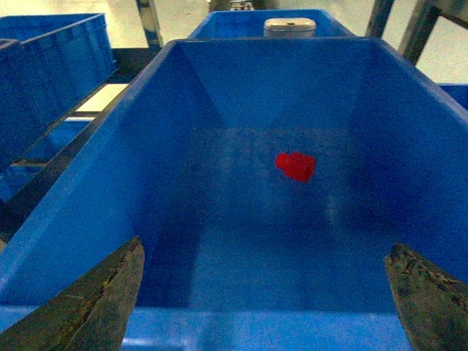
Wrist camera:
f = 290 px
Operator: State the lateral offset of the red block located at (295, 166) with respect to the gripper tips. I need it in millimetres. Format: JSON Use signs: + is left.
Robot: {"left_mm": -73}
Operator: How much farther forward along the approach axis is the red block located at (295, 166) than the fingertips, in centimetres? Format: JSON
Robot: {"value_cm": 33.1}
